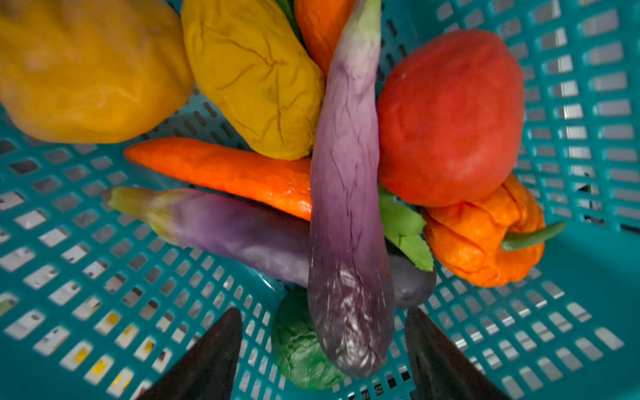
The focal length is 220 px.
Question: How far off are the gripper fingertips from the pale purple eggplant located at 352,307? Give it in cm.
Answer: 1.4cm

Question: What's the approach-axis offset to the teal basket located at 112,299 from the fingertips?
A: 6.0cm B: 3.0cm C: 1.5cm D: 11.9cm
Answer: C

Question: Left/right offset of the teal basket with respect to the end effector?
A: right: 10.2cm B: left: 10.2cm
Answer: B

